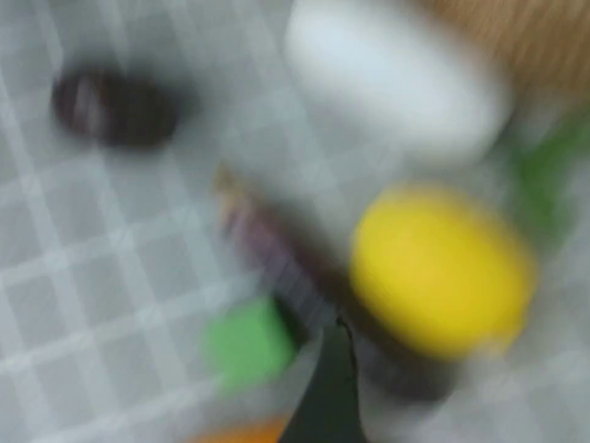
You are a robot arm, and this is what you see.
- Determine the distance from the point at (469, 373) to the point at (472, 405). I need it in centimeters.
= 1.6
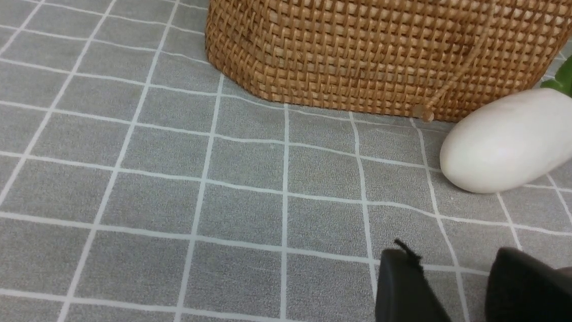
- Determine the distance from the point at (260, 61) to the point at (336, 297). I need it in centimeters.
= 16.1
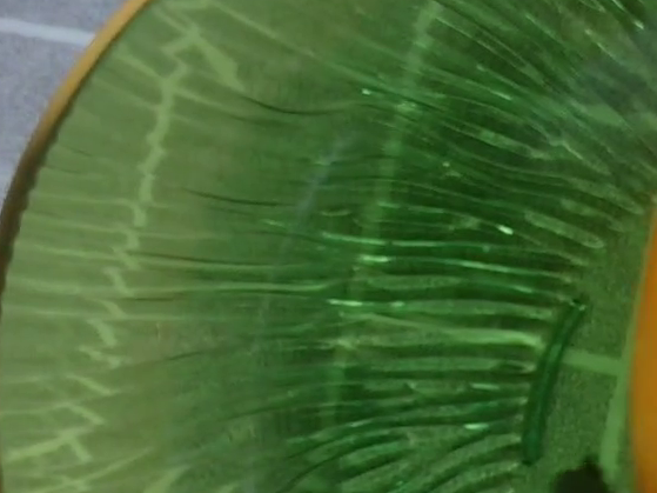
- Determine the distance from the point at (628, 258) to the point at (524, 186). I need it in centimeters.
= 2.1
